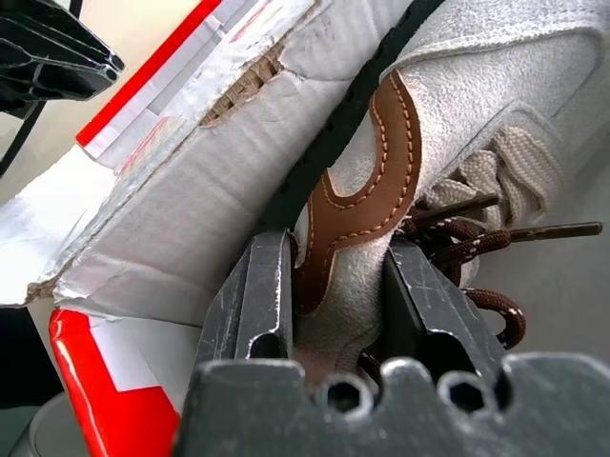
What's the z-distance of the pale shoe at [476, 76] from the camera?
About 84mm.

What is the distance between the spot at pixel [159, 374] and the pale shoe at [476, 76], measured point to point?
About 99mm.

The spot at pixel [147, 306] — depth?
About 97mm.

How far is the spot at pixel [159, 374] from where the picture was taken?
About 87mm.

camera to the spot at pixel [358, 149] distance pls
About 89mm.

